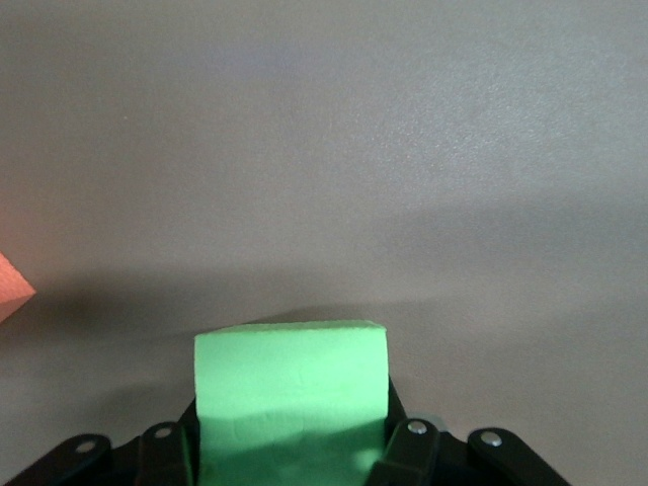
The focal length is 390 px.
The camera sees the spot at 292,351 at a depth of 11.6 cm.
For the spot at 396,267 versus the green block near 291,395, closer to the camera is the green block near 291,395.
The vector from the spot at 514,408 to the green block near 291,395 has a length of 12.1 cm.
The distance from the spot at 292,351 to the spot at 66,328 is 12.3 cm.
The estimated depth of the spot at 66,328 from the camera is 17.5 cm.
